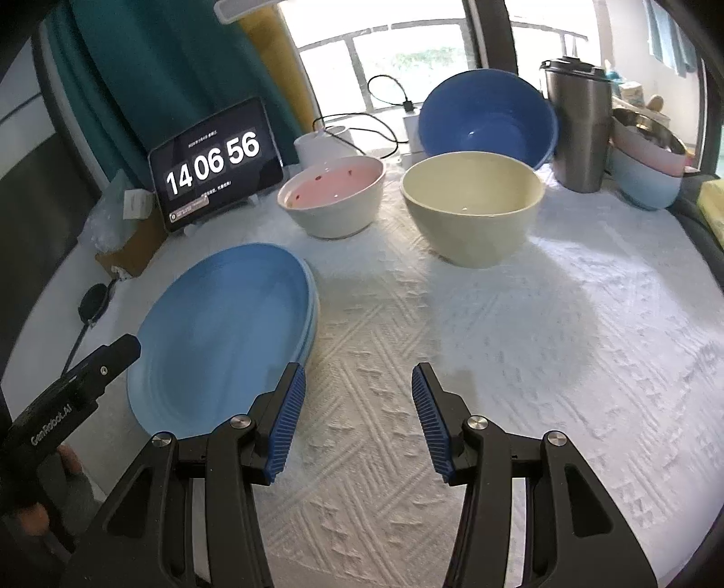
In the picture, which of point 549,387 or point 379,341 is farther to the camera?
point 379,341

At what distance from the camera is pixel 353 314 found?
8.67 inches

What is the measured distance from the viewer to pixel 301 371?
11.4cm

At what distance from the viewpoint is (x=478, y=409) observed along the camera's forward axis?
14.6cm

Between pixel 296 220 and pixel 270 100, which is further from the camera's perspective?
pixel 270 100

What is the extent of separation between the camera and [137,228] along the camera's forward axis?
0.362m

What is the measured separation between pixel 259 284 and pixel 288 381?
0.542ft

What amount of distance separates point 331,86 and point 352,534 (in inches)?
82.05

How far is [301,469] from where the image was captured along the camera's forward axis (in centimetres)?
14.8

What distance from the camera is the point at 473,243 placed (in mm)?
178

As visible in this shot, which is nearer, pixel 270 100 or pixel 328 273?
pixel 328 273

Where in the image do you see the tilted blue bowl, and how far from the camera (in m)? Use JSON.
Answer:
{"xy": [487, 119], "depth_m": 0.275}

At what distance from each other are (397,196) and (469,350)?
218mm

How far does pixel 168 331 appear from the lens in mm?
228

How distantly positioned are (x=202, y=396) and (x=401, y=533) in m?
0.175

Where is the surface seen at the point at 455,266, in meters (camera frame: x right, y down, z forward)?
(0.082, -0.025, 0.224)

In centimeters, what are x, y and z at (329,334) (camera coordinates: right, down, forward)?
(-2.2, 3.0, 21.2)

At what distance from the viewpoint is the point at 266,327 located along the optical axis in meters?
0.220
